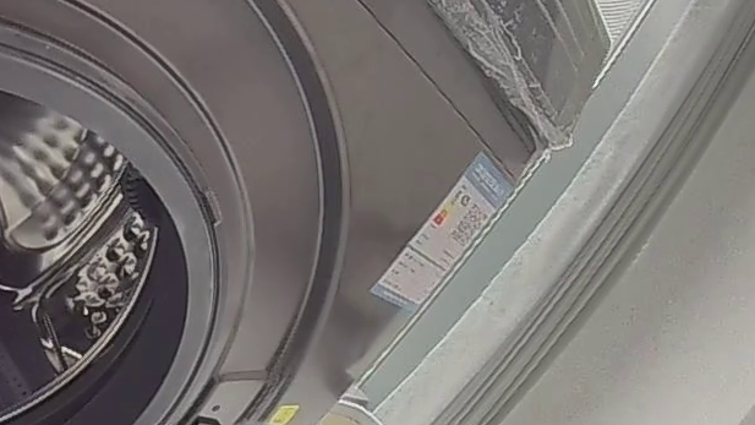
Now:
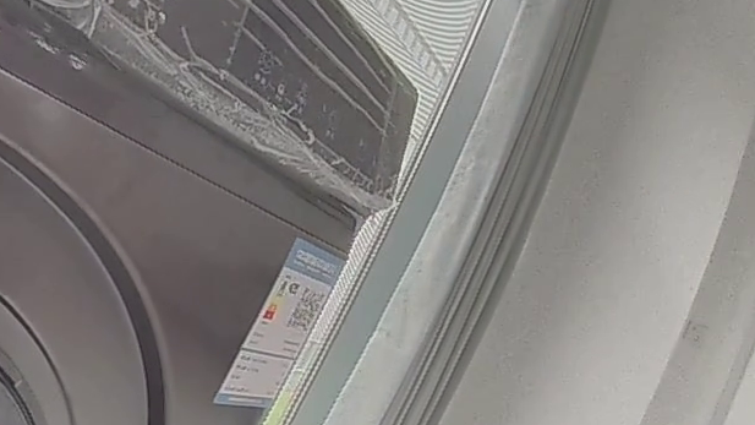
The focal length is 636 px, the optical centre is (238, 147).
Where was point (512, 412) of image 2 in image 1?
[591, 411]
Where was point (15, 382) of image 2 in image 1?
[214, 220]
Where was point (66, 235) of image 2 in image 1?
[294, 92]
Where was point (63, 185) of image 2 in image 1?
[304, 43]
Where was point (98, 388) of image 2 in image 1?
[279, 249]
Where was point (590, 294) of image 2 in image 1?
[697, 312]
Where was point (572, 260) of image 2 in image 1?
[687, 273]
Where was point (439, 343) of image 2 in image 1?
[538, 325]
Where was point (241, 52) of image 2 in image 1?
out of view
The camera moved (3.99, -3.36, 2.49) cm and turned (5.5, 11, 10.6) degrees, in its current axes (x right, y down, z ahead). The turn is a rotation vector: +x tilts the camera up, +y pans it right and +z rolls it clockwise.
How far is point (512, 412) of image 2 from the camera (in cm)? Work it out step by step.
Same point in image 1: (591, 411)
Lens distortion: too large to triangulate
Estimated depth ≈ 212.1 cm
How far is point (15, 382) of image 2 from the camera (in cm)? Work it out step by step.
Same point in image 1: (214, 220)
Lens distortion: too large to triangulate
Estimated depth ≈ 26.1 cm
